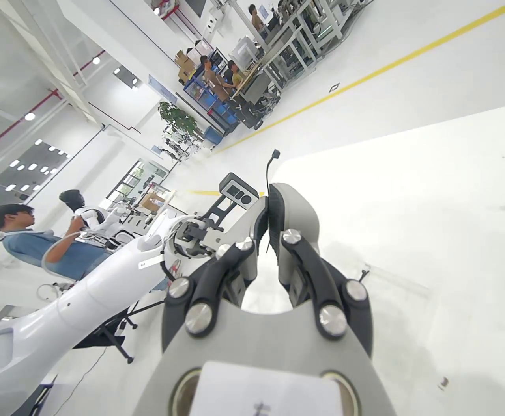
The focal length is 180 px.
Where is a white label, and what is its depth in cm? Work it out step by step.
Pixel: (229, 389)
Edge pixels: (197, 388), (338, 388)
Size in pixels = 338 − 197 = 141 px
Physical size ≈ 3.6 cm
Distance from the camera = focal length × physical size ÷ size in pixels = 180 × 3.6 ÷ 141 = 4.6 cm
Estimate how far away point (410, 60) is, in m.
1.58
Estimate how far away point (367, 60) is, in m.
2.08
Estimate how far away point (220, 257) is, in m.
0.08
